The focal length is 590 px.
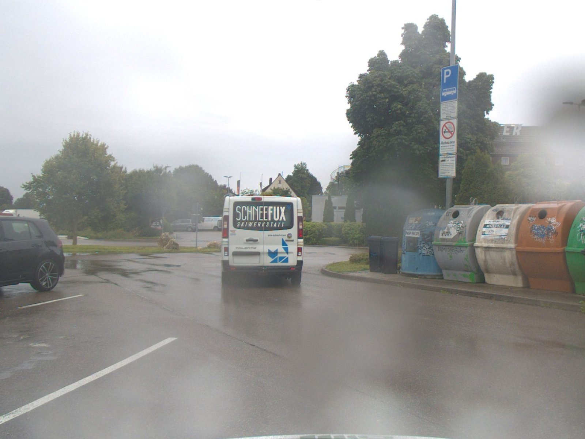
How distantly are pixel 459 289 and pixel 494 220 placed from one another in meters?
1.73

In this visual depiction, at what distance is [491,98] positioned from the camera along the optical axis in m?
18.6

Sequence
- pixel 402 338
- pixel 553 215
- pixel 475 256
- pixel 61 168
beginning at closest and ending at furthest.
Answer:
1. pixel 402 338
2. pixel 553 215
3. pixel 475 256
4. pixel 61 168

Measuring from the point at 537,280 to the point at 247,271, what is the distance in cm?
604

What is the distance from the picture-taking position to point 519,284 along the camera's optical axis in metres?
12.2

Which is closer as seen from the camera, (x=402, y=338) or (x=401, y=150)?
(x=402, y=338)

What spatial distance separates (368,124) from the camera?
18.9 m

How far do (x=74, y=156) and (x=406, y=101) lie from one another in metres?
18.7

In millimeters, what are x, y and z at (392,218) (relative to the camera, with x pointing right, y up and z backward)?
(7391, 63, -43142)

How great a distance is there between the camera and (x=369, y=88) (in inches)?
714

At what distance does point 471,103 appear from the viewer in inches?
731

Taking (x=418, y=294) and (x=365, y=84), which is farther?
(x=365, y=84)

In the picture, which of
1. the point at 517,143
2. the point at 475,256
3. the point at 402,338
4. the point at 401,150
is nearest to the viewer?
the point at 402,338

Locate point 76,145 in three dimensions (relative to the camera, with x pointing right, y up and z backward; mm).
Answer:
(-10854, 3535, -30136)

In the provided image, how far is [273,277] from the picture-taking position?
1291 cm

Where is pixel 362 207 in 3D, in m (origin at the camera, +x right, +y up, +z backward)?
(5.76, 0.98, -48.57)

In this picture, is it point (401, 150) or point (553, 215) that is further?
point (401, 150)

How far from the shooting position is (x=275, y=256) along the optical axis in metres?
12.9

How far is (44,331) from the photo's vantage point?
799 cm

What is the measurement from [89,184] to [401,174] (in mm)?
17874

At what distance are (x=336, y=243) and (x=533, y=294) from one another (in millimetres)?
33774

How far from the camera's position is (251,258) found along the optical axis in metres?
12.9

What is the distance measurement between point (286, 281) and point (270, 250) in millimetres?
732
